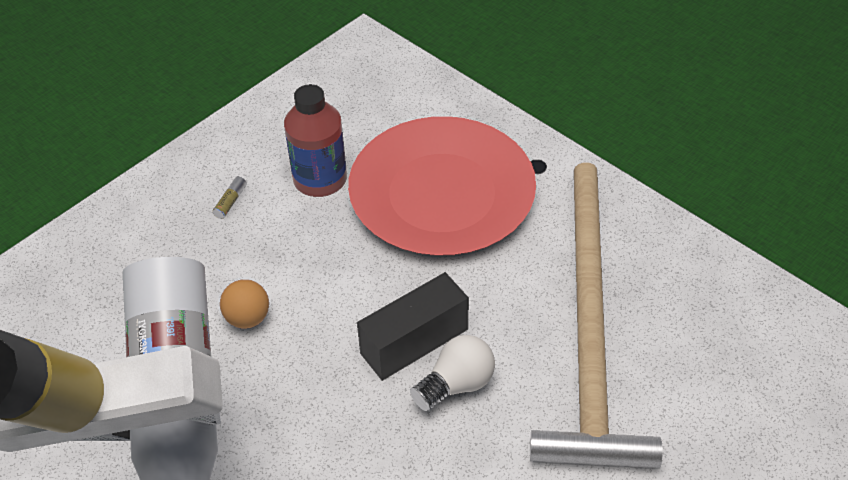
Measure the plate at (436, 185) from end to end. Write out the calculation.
True size ~ 19.3 cm
Opposite edges: (348, 185), (535, 185)
Size in pixels = 535 - 348 = 187 px
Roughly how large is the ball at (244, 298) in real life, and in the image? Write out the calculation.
True size ~ 4.5 cm
Opposite edges: (244, 279), (244, 327)
Size in pixels = 327 - 279 = 48 px
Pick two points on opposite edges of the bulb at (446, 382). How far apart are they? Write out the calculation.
True size ~ 8.1 cm
Opposite edges: (421, 408), (486, 343)
Size in pixels = sqrt((486 - 421)**2 + (408 - 343)**2) = 92 px
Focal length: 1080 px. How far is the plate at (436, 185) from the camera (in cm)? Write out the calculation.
Distance from the camera = focal length * true size / size in pixels = 1080 * 19.3 / 187 = 111.5 cm
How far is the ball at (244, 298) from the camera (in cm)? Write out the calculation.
Distance from the camera = focal length * true size / size in pixels = 1080 * 4.5 / 48 = 101.2 cm
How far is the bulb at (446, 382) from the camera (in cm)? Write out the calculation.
Distance from the camera = focal length * true size / size in pixels = 1080 * 8.1 / 92 = 95.1 cm
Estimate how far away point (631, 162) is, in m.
2.05
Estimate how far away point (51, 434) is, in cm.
66.3
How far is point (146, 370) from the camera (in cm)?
64.1
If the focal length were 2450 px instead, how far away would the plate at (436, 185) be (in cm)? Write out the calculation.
Distance from the camera = focal length * true size / size in pixels = 2450 * 19.3 / 187 = 252.9 cm
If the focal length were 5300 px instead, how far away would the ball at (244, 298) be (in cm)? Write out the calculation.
Distance from the camera = focal length * true size / size in pixels = 5300 * 4.5 / 48 = 496.9 cm
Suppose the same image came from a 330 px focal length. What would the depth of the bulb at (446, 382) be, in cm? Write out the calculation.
Distance from the camera = focal length * true size / size in pixels = 330 * 8.1 / 92 = 29.1 cm
